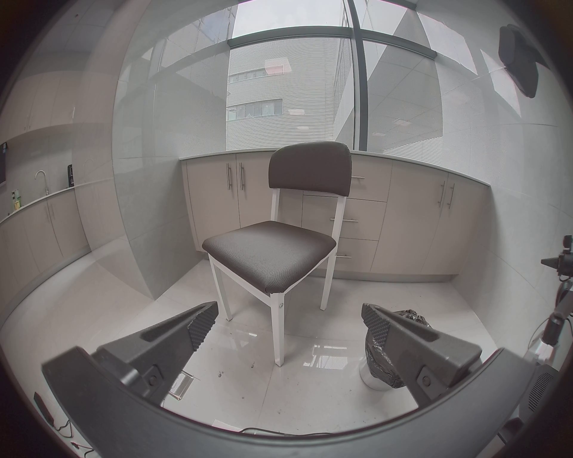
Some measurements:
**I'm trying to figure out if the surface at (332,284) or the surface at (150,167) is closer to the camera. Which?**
the surface at (150,167)

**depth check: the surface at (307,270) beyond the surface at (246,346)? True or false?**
false

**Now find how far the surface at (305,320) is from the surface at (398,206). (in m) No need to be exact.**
0.77 meters

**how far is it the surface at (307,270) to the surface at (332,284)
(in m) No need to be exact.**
0.64 meters

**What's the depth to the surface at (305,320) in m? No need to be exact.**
0.70 meters

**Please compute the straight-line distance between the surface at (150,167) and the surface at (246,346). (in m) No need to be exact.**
1.01 meters

